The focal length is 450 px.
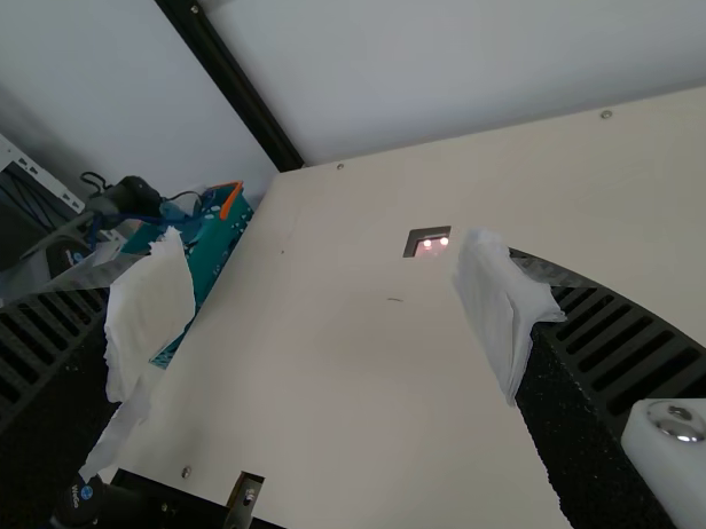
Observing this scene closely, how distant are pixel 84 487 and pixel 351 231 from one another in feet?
1.54

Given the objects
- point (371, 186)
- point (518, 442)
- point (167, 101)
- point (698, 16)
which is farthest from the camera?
point (167, 101)

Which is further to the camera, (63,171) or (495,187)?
(63,171)

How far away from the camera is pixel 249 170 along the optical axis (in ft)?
3.42

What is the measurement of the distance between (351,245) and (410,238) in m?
0.10

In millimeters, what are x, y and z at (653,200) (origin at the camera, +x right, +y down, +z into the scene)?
(335, -71, 497)

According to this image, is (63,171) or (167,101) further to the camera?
(63,171)

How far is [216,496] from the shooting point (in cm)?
52.5

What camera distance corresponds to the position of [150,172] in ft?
3.88

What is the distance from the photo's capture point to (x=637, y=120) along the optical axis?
1.895 ft

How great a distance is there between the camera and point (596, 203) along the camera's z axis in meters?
0.53

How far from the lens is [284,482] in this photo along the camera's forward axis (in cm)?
49.6

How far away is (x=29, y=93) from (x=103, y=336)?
51.92 inches

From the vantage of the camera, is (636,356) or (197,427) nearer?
(636,356)

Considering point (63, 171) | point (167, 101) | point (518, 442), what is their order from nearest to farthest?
point (518, 442)
point (167, 101)
point (63, 171)

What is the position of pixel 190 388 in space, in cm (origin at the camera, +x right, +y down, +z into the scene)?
(-23.9, 18.3, 66.1)

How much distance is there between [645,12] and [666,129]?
152 millimetres

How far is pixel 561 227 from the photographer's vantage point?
20.97 inches

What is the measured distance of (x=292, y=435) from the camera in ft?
1.74

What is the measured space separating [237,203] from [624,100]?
0.66 metres

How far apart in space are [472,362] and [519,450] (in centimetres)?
10.1

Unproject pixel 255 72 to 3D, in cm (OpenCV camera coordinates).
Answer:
(-17.8, -35.0, 81.2)

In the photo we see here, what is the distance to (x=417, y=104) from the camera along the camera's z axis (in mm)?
760
